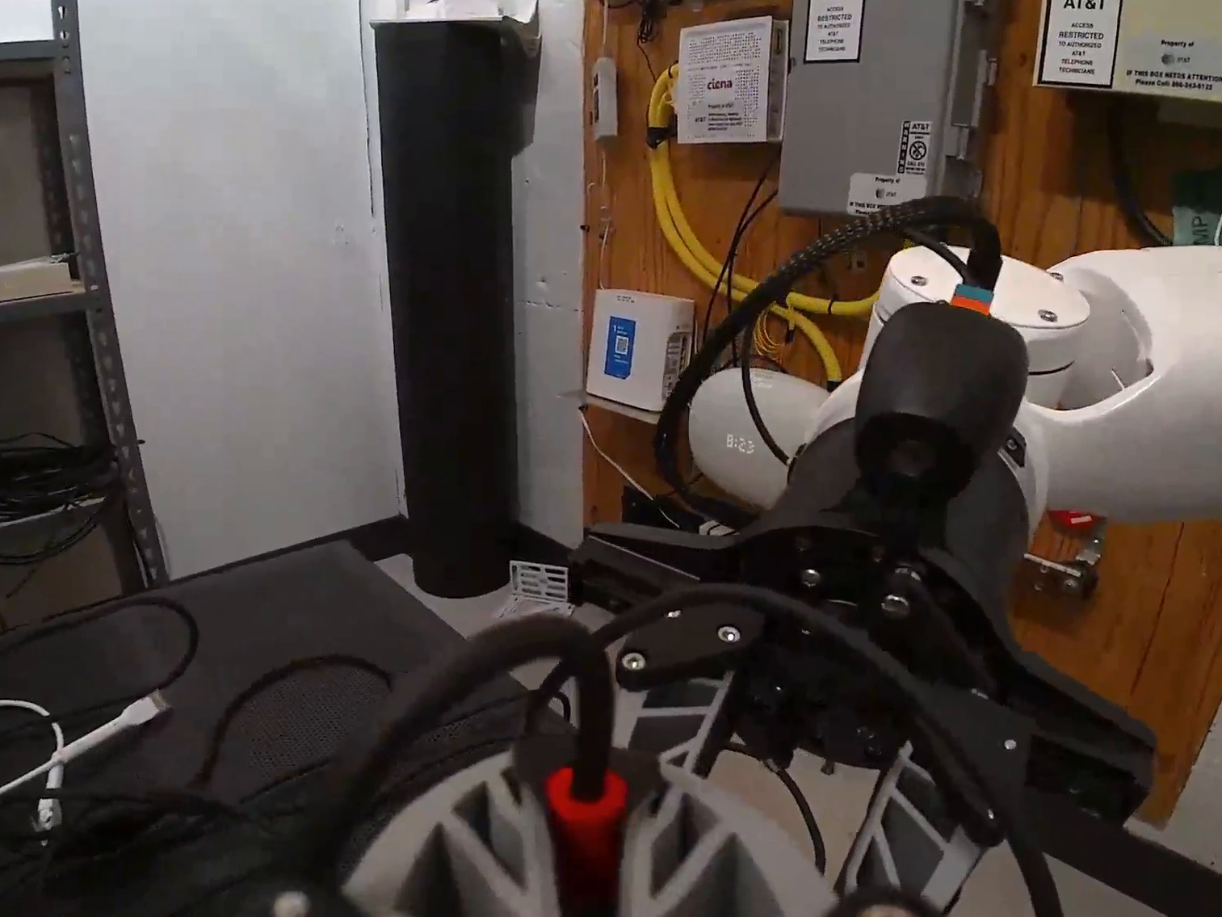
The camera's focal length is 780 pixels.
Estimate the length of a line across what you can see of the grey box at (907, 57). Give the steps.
Real span ≈ 24.7 cm
Edges: (789, 49), (997, 64)
Apparent span = √((997 − 789)² + (64 − 49)²) = 209 px
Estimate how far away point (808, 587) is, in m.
0.189
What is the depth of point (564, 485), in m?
1.780
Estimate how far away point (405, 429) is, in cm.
176.0
